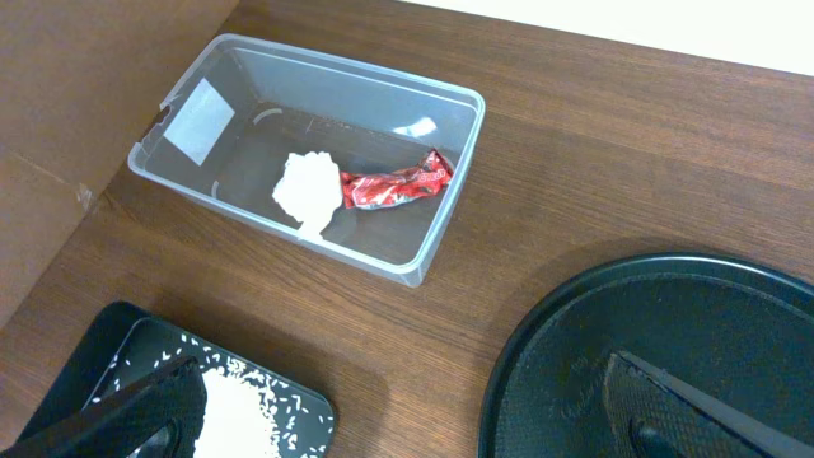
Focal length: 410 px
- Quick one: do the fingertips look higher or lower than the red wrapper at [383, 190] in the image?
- The fingertips are lower in the image.
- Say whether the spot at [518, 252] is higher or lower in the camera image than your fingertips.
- The spot at [518, 252] is higher in the camera image.
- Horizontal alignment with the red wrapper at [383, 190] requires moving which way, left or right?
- Left.
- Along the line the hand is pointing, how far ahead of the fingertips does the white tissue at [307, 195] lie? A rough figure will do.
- Roughly 344 millimeters.
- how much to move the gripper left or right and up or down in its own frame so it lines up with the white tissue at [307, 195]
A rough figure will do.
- Move 109 millimeters left and 89 millimeters down.
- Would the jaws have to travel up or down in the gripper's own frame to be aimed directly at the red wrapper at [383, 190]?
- It's down.
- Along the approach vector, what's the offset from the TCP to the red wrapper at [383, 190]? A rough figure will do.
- 336 millimeters ahead.
